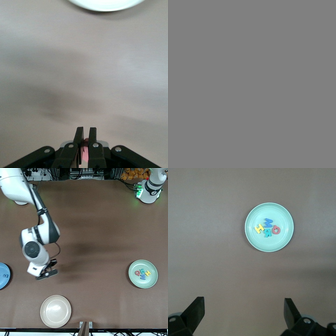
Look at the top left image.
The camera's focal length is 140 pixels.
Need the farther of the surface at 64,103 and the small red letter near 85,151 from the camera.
surface at 64,103
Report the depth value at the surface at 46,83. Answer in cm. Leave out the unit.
26.1
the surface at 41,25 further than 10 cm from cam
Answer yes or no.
Yes
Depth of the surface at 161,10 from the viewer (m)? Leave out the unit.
0.231
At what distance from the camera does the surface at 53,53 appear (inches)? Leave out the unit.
9.9
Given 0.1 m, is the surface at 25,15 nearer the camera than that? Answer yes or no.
No
